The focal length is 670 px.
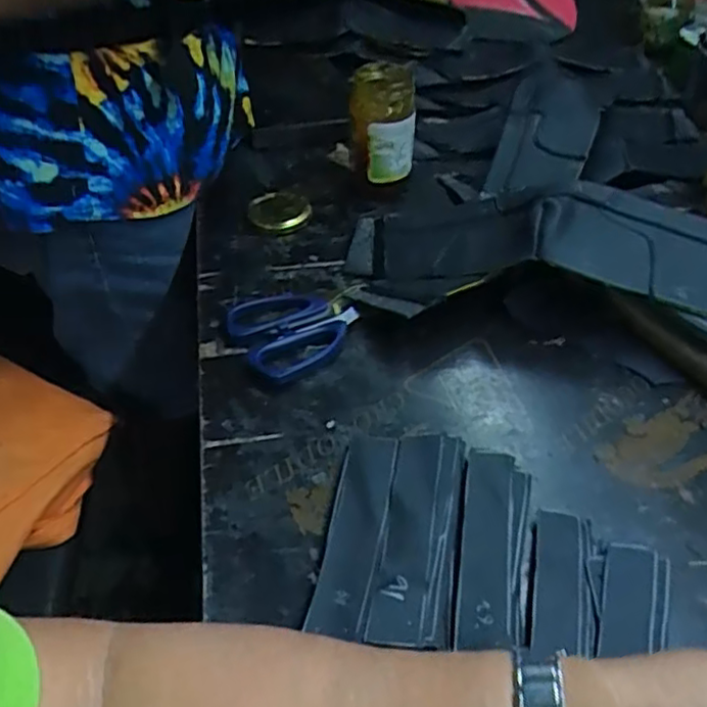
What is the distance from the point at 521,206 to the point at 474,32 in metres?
0.476

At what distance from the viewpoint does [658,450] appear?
1.389 ft

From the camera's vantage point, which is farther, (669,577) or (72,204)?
(72,204)

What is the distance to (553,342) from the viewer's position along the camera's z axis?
491 mm

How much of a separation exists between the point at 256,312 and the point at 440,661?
0.308 metres

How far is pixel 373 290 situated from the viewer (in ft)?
1.704

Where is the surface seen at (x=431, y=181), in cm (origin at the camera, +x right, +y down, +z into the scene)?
(7.5, -16.5, 64.1)

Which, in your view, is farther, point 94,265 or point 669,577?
point 94,265

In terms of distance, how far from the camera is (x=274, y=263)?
559mm

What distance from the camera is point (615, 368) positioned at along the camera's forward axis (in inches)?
18.61

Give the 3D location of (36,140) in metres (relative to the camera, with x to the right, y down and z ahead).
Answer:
(-0.248, -0.166, 0.521)

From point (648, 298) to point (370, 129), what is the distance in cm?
27.0

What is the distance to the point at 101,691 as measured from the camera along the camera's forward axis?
0.850 feet

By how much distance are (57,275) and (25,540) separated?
0.800 ft

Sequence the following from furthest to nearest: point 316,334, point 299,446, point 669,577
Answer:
point 316,334, point 299,446, point 669,577

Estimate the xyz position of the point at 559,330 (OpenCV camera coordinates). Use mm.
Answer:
(152, -17, 493)

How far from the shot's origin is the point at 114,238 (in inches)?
23.05

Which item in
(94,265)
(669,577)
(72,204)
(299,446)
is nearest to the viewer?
(669,577)

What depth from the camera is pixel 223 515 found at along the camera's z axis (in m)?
0.386

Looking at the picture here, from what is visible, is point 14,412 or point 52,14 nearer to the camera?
point 52,14

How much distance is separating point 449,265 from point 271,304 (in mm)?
139

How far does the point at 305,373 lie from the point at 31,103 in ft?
1.028

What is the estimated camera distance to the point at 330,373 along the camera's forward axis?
470mm
